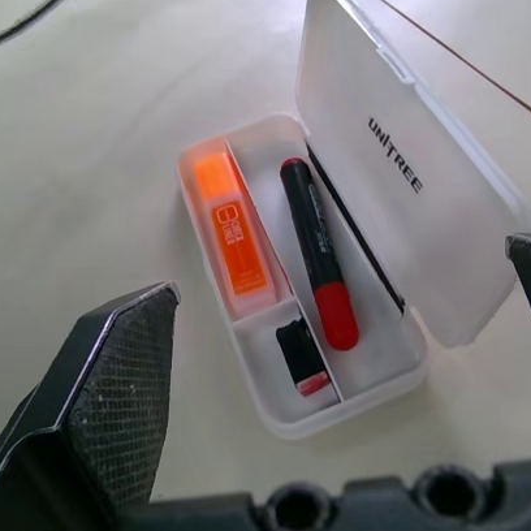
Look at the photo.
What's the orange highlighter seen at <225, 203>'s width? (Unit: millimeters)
26 millimeters.
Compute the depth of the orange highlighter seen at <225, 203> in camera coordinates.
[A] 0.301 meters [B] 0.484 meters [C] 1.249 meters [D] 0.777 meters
A
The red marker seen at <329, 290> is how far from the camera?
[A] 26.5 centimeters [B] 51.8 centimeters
A
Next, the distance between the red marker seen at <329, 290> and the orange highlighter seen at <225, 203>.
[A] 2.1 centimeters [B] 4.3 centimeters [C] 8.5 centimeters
C
